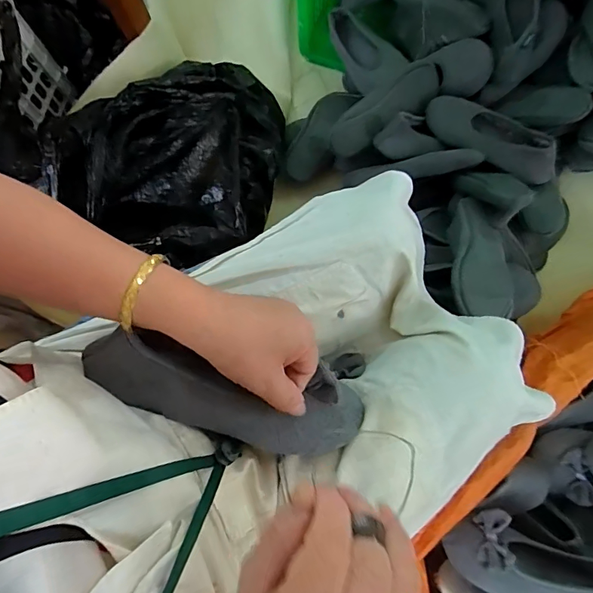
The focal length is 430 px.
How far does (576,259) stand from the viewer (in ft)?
2.895

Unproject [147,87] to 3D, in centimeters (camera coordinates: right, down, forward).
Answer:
(-23.3, -32.6, 66.7)

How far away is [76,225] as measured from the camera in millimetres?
288

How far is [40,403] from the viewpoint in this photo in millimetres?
211

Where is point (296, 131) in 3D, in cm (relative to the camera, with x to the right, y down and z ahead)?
(-0.1, -35.6, 92.3)

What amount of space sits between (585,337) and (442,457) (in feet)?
1.247

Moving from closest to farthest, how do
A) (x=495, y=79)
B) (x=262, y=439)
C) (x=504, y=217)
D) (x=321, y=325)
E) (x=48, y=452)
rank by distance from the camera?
(x=48, y=452)
(x=262, y=439)
(x=321, y=325)
(x=504, y=217)
(x=495, y=79)

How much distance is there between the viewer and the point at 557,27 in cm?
80.9

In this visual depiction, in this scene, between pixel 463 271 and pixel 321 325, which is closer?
pixel 321 325

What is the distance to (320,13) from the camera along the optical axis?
94.0 centimetres

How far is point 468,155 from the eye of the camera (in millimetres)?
728

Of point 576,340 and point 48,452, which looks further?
point 576,340

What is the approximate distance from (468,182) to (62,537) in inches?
28.42

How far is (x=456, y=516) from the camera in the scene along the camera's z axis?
0.494 meters

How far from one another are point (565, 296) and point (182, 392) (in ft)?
2.720

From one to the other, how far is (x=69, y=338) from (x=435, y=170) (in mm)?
633

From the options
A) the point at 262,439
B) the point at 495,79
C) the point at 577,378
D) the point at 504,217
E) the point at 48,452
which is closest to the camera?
the point at 48,452

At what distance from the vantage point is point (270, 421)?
353 millimetres

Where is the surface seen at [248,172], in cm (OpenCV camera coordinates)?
(-8.5, -22.0, 75.7)

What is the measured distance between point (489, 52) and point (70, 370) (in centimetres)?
85.4

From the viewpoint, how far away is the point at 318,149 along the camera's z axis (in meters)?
0.881

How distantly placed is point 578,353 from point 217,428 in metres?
0.513

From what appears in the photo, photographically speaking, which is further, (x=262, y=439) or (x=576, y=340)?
(x=576, y=340)
